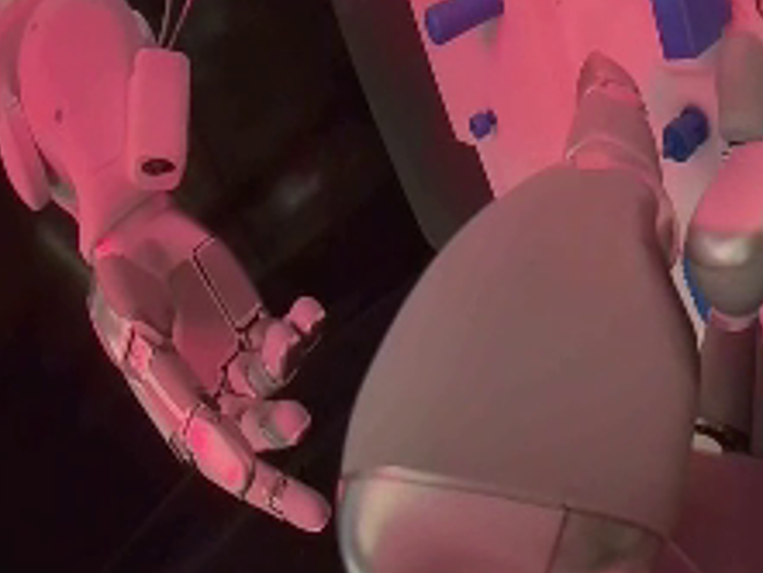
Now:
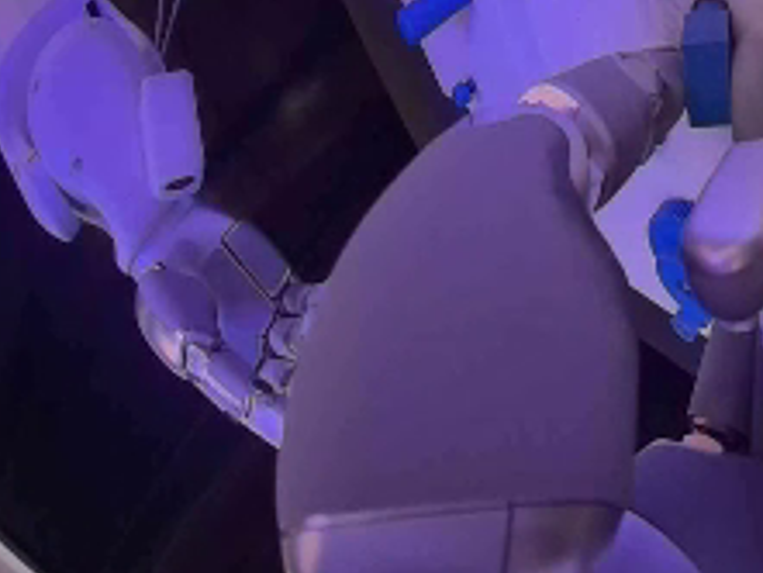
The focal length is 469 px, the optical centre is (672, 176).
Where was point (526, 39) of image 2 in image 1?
[556, 50]
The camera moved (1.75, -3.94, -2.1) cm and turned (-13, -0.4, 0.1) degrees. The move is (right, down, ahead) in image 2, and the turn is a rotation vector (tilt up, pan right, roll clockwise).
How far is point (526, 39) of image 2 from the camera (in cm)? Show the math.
In image 1: (556, 50)
Lens distortion: too large to triangulate
Estimated depth ~ 21.3 cm
